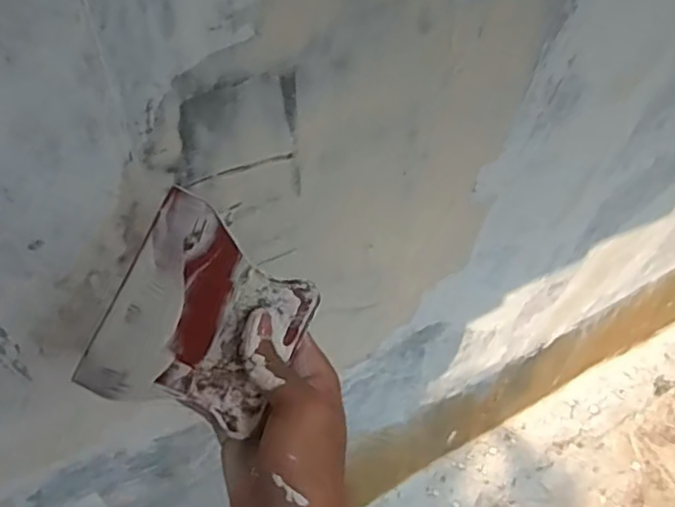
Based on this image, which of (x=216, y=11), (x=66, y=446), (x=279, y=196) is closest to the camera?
(x=216, y=11)

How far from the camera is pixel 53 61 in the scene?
306 millimetres

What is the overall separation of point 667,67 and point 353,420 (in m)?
0.628

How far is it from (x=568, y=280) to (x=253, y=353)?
0.788 meters

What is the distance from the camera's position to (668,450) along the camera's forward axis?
1.669 meters

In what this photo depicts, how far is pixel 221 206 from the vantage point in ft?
1.450

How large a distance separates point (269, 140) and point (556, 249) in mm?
569

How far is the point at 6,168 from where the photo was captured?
1.099ft

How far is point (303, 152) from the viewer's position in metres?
0.445

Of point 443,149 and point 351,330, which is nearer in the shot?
point 443,149

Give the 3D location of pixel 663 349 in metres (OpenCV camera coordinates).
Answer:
(0.971, 0.286, 1.858)

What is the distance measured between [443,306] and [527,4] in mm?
431

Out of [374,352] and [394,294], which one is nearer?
[394,294]

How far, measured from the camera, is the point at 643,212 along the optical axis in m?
0.933

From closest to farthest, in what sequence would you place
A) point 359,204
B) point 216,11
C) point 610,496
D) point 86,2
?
1. point 86,2
2. point 216,11
3. point 359,204
4. point 610,496

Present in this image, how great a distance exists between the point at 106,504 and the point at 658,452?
4.854 ft

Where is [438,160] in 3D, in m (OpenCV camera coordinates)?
(0.087, -0.080, 0.540)

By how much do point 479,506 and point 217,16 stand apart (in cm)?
147.3

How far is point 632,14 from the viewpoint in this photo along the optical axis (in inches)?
21.12

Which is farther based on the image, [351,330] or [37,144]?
[351,330]

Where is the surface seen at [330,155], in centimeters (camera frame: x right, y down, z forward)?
(-0.5, -7.3, 46.4)

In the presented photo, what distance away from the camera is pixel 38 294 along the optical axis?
42.1cm

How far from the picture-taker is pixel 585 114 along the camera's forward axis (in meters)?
0.619
